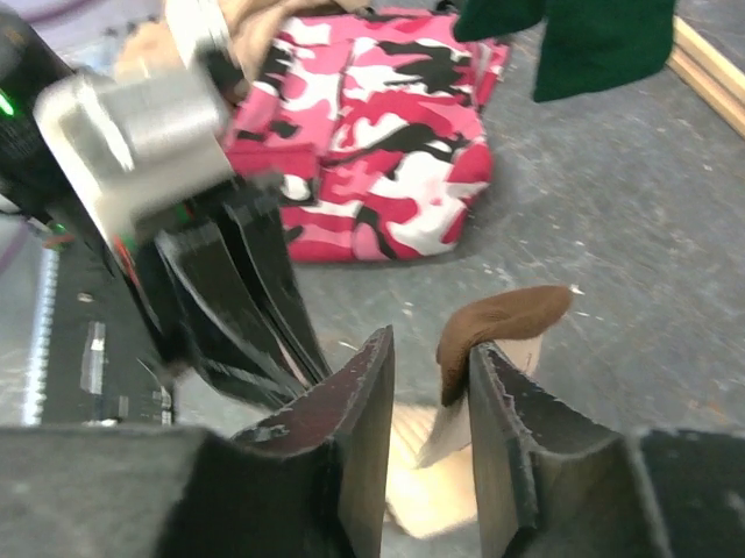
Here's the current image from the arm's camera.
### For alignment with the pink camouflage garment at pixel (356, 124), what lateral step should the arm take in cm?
left by 7.6 cm

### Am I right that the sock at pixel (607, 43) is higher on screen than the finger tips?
yep

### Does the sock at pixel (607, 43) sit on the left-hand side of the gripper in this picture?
nope

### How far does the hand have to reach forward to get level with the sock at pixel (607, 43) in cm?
roughly 19.8 cm

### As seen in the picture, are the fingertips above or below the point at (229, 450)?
above

